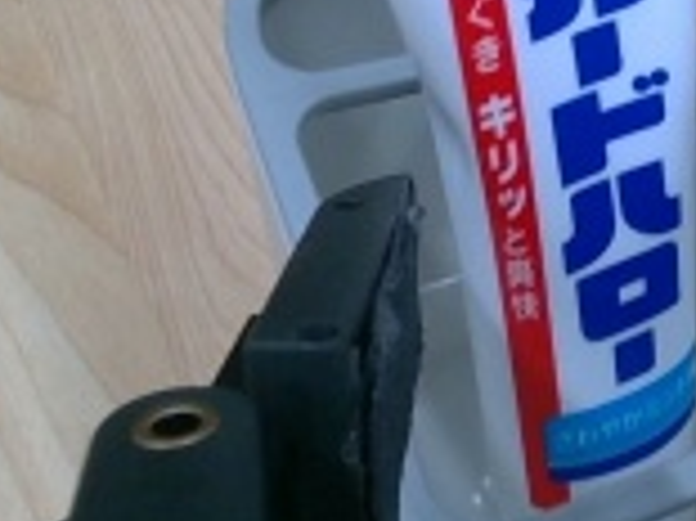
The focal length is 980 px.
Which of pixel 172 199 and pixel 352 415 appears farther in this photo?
pixel 172 199

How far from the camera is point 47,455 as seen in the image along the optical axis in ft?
0.82

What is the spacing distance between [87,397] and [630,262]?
0.582 ft

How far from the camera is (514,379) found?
11.6 cm

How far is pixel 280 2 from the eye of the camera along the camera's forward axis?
0.17 meters

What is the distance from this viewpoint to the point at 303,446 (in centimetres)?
7.2

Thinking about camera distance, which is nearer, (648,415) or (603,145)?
(603,145)

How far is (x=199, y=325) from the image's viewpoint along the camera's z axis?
0.27 meters

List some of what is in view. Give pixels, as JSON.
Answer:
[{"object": "white tube", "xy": [563, 114]}]

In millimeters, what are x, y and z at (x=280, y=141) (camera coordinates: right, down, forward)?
(-10, -18, 149)

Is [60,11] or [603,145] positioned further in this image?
[60,11]

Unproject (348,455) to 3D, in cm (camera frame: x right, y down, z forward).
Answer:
(0.0, 1.4, 7.3)

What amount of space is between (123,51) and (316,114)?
7.01 inches

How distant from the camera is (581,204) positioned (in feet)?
0.34

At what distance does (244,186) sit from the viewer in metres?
0.29

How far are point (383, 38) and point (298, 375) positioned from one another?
5.05 inches

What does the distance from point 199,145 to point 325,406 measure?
23.3cm

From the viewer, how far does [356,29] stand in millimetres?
185
